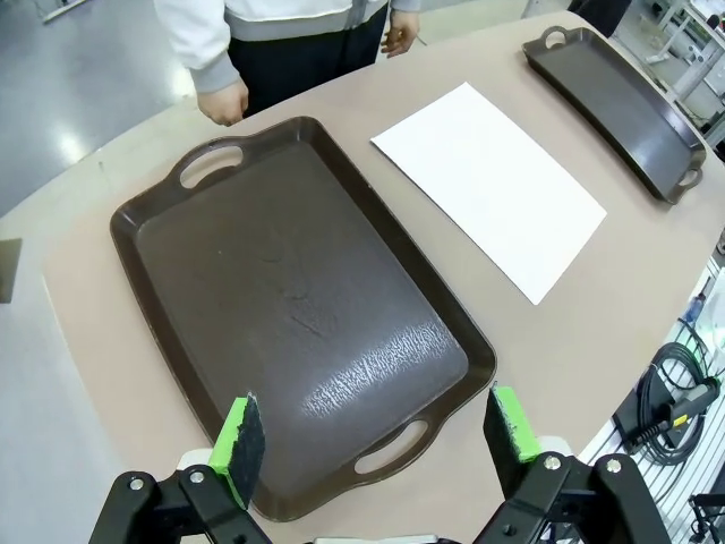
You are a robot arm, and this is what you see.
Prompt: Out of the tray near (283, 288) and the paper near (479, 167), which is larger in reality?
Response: the tray

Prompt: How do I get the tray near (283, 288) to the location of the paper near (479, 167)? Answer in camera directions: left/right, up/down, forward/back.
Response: right by 9.6 in, up by 6.5 in, forward by 3.8 in

